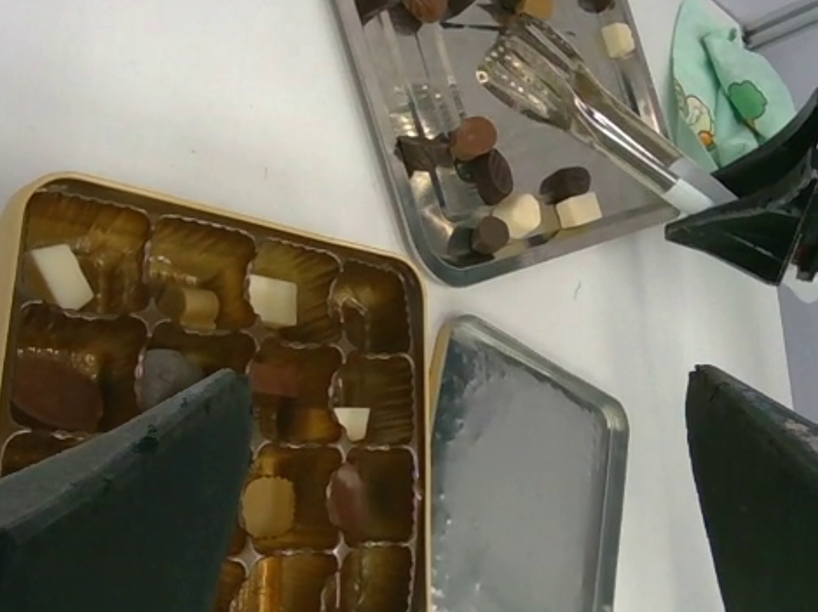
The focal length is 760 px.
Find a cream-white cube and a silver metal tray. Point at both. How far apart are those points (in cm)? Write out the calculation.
Cream-white cube: pixel (54, 262), depth: about 27.2 cm
Silver metal tray: pixel (527, 428), depth: about 48.2 cm
Difference across the image: about 21.0 cm
Depth difference = 48.2 - 27.2 = 21.0 cm
Total distance = sqrt(difference across the image^2 + depth difference^2) = sqrt(21.0^2 + 21.0^2) = 29.7 cm
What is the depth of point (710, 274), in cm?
71.6
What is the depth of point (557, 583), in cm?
47.3
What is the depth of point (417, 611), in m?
0.33
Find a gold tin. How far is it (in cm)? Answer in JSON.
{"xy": [323, 588], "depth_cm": 31.2}
